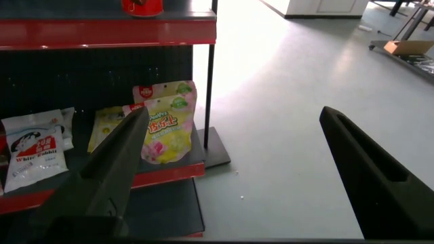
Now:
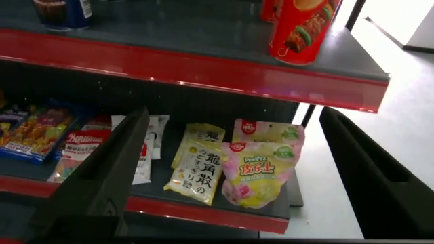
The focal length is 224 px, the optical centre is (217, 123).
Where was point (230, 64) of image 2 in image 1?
[90, 23]
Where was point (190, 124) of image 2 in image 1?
[99, 110]
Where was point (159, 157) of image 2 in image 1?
[71, 146]
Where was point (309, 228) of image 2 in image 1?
[239, 177]
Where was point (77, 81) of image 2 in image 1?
out of view
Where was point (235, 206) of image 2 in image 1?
[156, 165]
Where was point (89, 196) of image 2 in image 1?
on the gripper
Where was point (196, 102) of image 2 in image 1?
[98, 86]
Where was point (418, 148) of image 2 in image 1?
[307, 93]
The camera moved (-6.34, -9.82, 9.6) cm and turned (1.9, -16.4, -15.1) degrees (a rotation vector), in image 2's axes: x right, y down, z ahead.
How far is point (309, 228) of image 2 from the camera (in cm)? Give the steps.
Same point in image 1: (239, 177)
Lens distortion: small
Without the rotation = (239, 177) rotated by (-1.9, 16.4, 15.1) degrees = (290, 202)
Shift in y = 202 - 228 = -26 px
Pixels from centre = 202 - 123 = 79 px
Depth = (focal length * move down - pixels from centre * move ahead) / shift = (224 * (-9.82) - 79 * 9.6) / (-26) = (-2199.68 - 758.4) / (-26) = -2958.08 / (-26) = 113.8 cm
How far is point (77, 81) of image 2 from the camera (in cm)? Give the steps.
Same point in image 1: out of view, so can't triangulate
Depth by eye: about 72.7 cm
